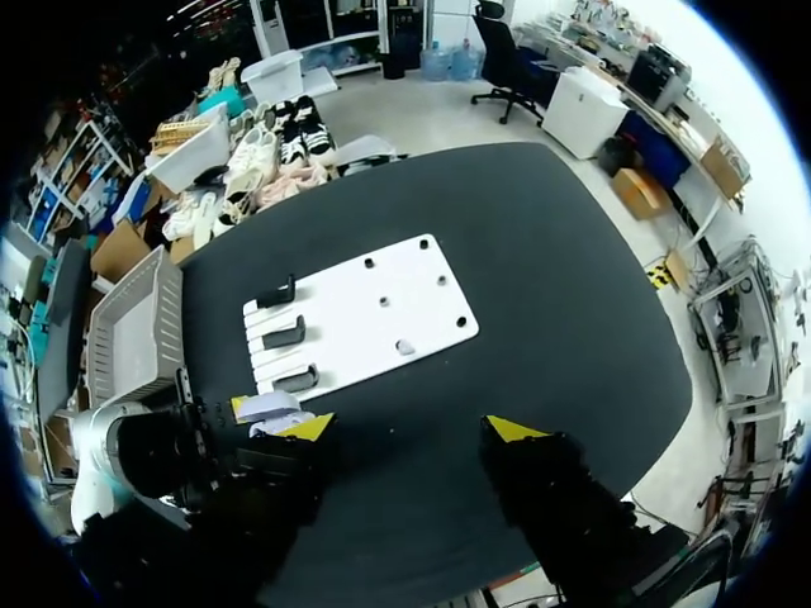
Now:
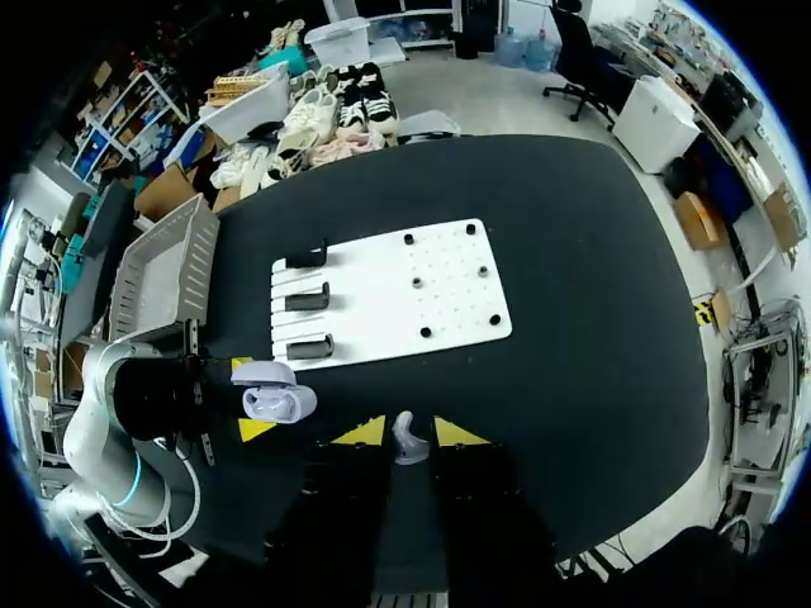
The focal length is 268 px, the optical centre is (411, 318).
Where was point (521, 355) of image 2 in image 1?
[494, 349]
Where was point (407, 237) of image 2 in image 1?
[367, 261]
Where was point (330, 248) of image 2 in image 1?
[297, 283]
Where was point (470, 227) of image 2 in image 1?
[423, 242]
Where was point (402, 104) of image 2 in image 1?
[338, 133]
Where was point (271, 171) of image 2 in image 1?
[222, 217]
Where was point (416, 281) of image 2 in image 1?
[382, 301]
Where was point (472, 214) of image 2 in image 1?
[423, 230]
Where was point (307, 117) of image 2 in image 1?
[249, 157]
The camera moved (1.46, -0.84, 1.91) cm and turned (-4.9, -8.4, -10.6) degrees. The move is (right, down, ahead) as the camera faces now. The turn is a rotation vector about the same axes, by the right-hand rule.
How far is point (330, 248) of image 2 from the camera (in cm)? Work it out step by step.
In image 1: (297, 283)
Lens distortion: too large to triangulate
Estimated depth ≈ 34.1 cm
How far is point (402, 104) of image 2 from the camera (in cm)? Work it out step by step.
In image 1: (338, 133)
Lens distortion: too large to triangulate
Estimated depth ≈ 150.1 cm
